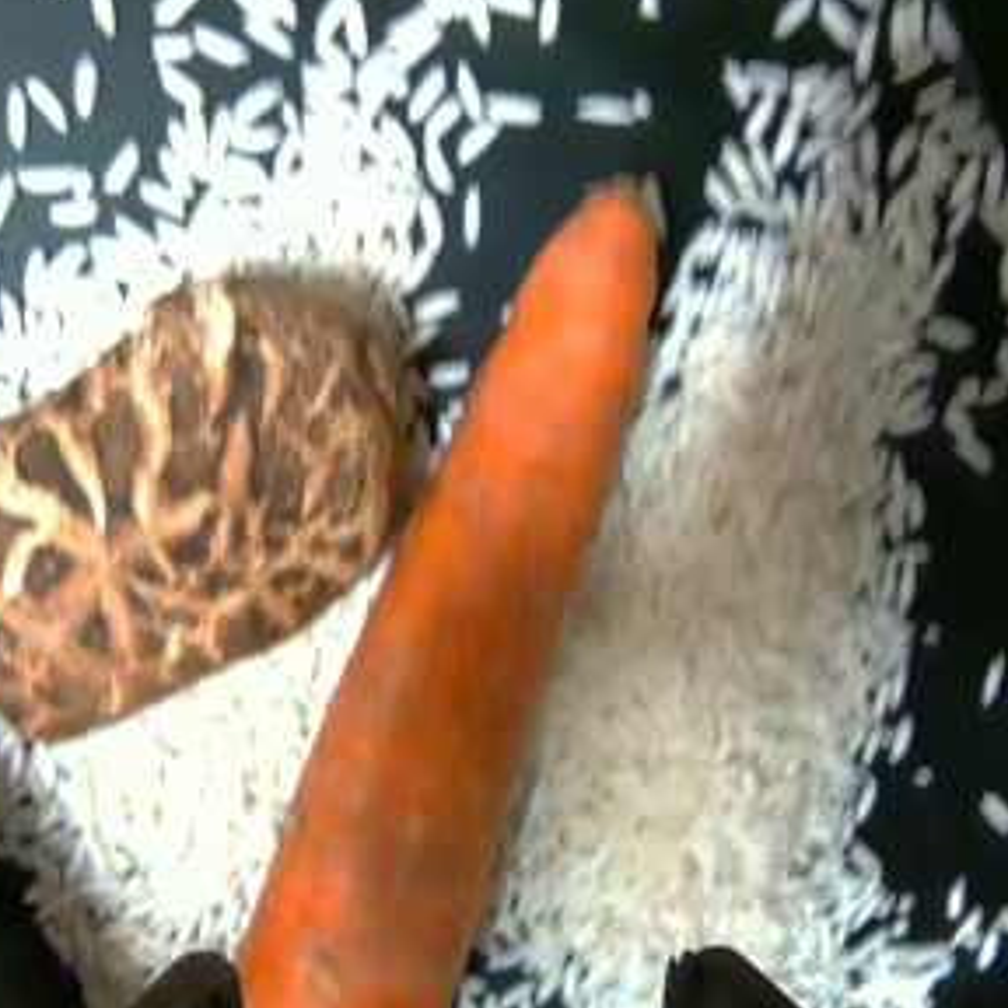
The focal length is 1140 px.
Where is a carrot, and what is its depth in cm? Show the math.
Pixel: (386, 862)
Edges: (350, 665), (529, 724)
Size in pixels = √((529 − 350)² + (724 − 665)²) = 188 px
Actual size ≈ 2.3 cm
Distance = focal length × actual size / size in pixels = 1140 × 2.3 / 188 = 13.9 cm
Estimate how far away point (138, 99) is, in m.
0.139
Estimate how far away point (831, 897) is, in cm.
17.3
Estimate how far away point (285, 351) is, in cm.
12.7
